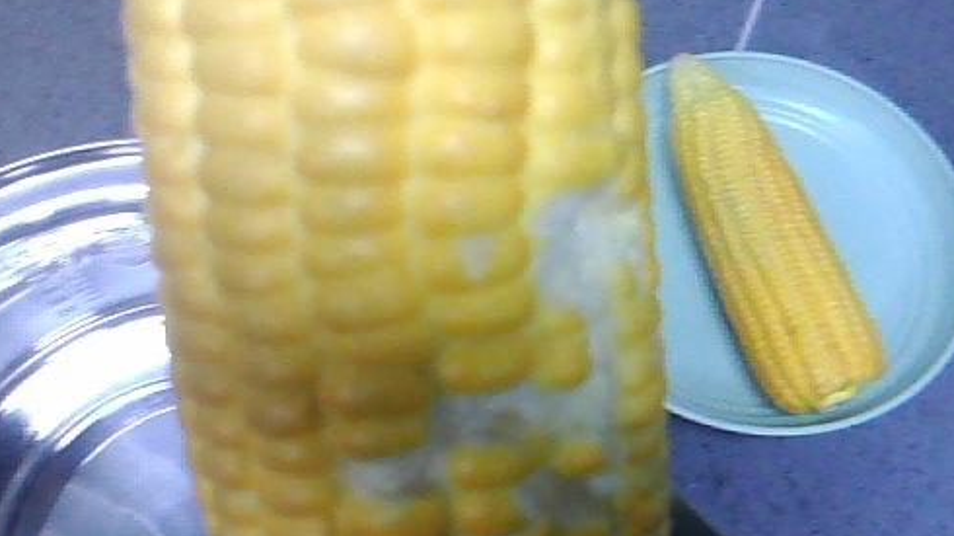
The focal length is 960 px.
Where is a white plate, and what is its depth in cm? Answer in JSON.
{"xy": [886, 190], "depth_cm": 46.5}
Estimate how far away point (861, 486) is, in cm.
42.1
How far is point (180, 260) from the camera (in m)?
0.082
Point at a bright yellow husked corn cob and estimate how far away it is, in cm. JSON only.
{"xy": [388, 106], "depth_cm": 7.3}
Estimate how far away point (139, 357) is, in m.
0.389
